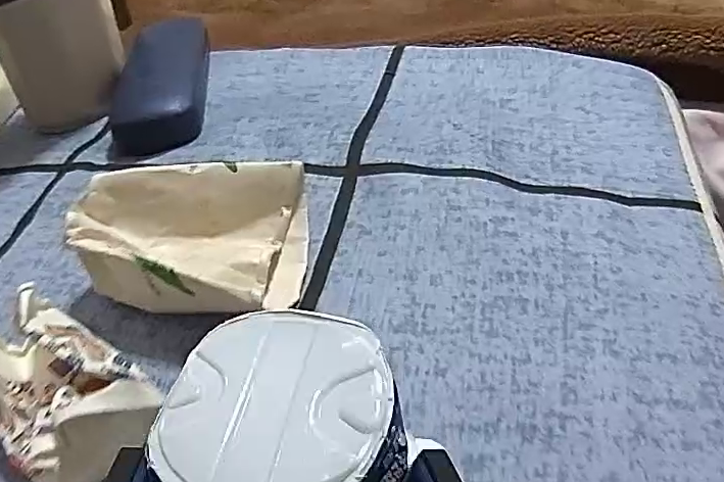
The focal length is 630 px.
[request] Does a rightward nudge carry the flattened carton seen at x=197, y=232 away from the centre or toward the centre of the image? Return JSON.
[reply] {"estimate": "toward the centre"}
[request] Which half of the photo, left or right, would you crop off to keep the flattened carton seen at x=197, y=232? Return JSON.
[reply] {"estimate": "right"}
